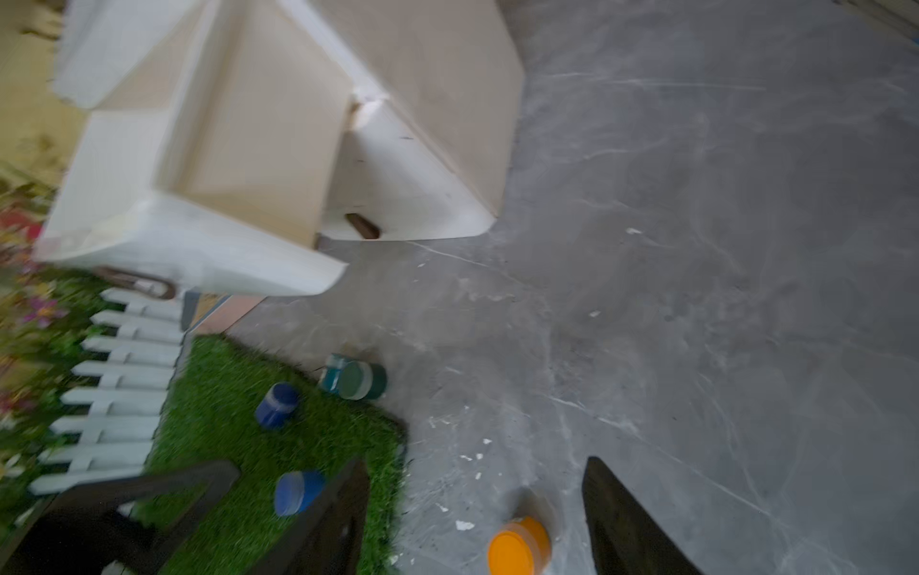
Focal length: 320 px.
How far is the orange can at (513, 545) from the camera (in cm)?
22.0
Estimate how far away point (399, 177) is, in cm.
26.0
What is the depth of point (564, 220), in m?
0.293
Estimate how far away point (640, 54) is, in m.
0.312
